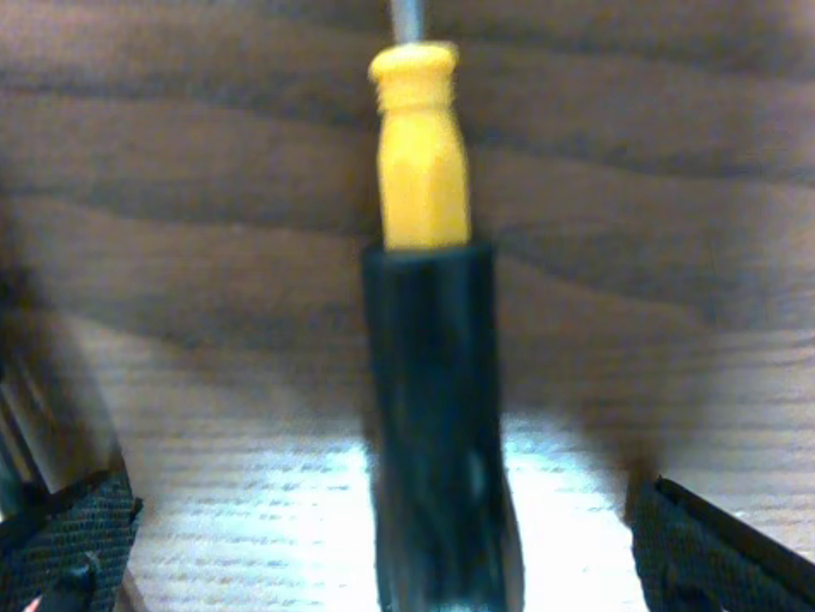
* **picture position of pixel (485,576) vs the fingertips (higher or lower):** lower
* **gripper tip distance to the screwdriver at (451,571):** 2.0cm
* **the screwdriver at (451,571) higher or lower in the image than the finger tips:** lower
